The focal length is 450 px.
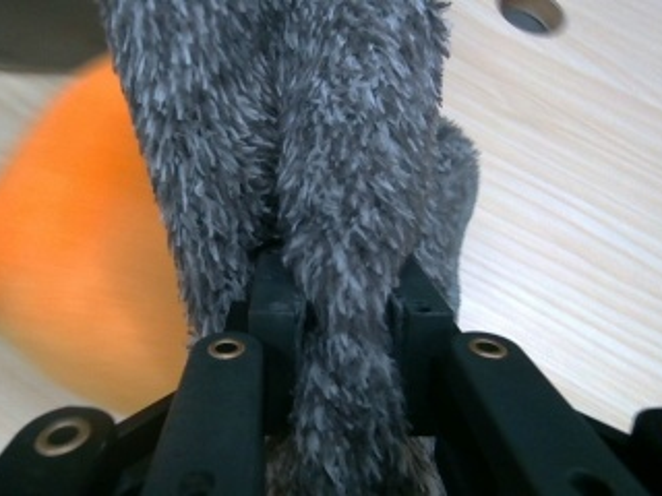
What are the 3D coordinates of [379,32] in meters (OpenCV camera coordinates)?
(0.009, -0.040, 0.084)

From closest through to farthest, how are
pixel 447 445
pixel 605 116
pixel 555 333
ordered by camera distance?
1. pixel 447 445
2. pixel 555 333
3. pixel 605 116

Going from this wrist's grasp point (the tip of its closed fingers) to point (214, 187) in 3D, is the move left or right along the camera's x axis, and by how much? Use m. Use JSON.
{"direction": "left", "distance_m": 0.022}

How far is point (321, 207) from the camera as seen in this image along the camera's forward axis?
0.083 m

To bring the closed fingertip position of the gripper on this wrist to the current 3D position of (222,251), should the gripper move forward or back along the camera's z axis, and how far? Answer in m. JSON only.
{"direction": "back", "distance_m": 0.023}

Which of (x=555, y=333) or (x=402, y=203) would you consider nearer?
(x=402, y=203)

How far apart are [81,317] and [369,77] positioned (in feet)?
0.253

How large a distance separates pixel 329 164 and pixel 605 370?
0.206 metres

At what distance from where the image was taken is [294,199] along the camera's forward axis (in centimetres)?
8.5

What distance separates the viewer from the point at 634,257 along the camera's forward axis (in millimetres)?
254

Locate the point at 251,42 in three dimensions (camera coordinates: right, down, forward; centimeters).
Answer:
(-1.6, -4.1, 8.8)

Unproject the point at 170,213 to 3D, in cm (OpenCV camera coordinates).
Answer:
(-3.2, -0.7, 8.7)

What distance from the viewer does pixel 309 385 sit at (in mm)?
77

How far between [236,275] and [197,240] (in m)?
0.011

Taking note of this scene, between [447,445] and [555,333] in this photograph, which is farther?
[555,333]

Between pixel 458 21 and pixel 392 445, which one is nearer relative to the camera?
pixel 392 445

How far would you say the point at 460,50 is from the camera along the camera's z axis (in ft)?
0.986

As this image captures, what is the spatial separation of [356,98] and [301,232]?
27 millimetres

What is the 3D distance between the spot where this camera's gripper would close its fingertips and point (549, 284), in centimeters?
16.8

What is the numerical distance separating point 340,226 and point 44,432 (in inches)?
2.15

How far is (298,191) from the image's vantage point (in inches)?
3.32

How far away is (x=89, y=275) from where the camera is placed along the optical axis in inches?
3.62

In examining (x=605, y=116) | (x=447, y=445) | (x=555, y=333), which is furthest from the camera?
(x=605, y=116)

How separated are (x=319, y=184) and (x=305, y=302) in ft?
0.071

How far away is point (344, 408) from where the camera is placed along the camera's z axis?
0.249 feet

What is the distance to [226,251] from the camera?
0.296ft

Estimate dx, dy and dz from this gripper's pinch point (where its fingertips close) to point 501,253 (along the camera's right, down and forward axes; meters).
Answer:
(0.089, -0.004, 0.129)
